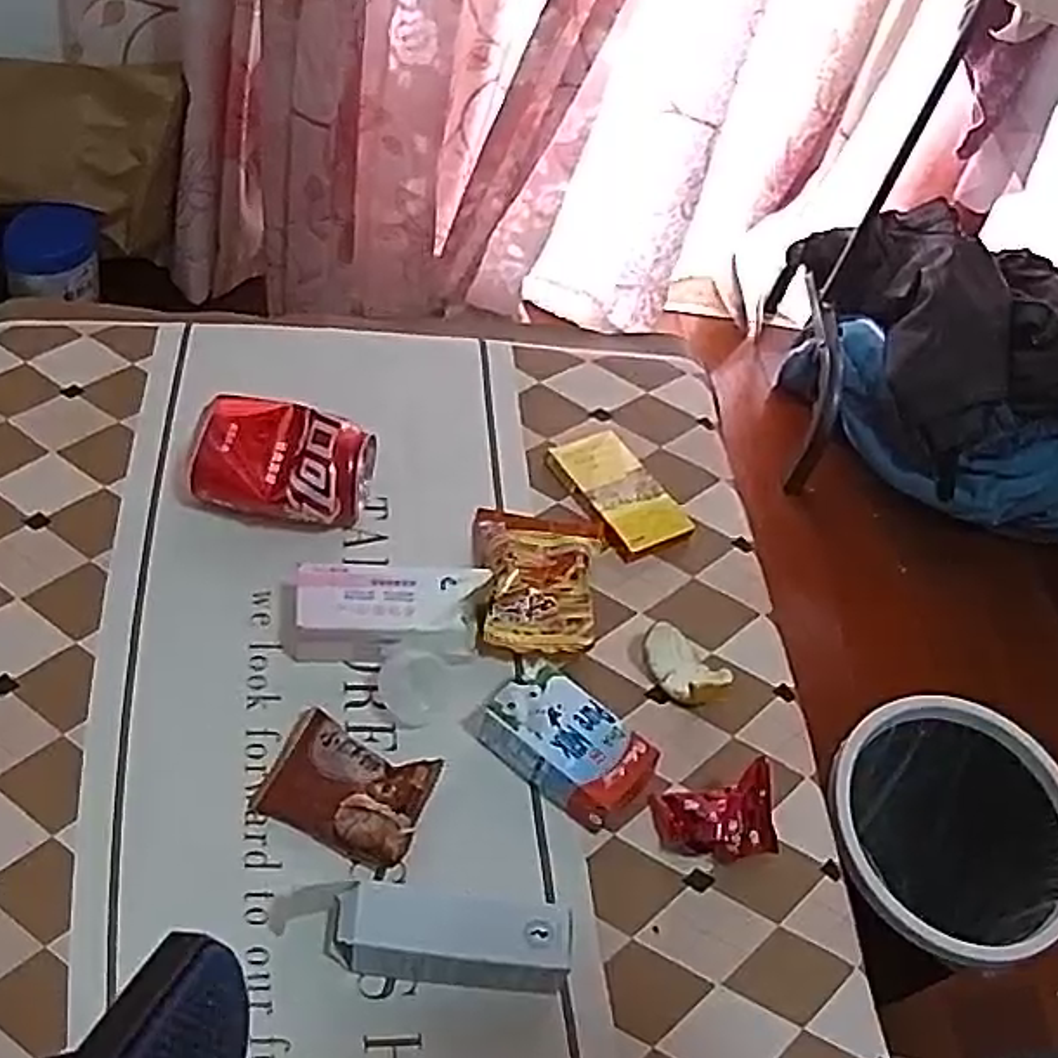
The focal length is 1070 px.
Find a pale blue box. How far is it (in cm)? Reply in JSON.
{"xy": [457, 942], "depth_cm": 48.0}
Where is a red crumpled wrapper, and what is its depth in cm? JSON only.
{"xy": [720, 817], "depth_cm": 57.1}
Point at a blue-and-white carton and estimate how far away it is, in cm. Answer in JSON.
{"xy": [564, 748], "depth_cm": 56.1}
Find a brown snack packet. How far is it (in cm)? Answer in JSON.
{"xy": [347, 803], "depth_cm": 51.1}
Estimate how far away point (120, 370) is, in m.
0.664
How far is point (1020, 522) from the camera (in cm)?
147.4
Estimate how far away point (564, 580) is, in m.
0.646
